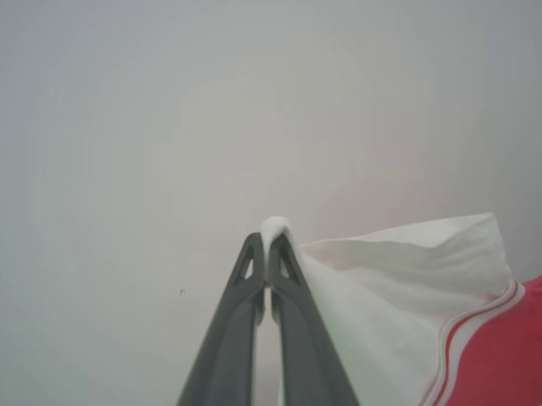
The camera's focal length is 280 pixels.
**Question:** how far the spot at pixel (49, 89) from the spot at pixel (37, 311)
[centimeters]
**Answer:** 24.1 centimeters

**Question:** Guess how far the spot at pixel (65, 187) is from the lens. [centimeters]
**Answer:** 29.0 centimeters

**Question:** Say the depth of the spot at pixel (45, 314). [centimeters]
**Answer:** 31.2 centimeters

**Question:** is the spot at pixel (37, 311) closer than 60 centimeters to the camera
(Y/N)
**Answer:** Y

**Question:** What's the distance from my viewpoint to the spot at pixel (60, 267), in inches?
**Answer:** 11.9 inches

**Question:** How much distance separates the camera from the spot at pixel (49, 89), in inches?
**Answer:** 10.9 inches

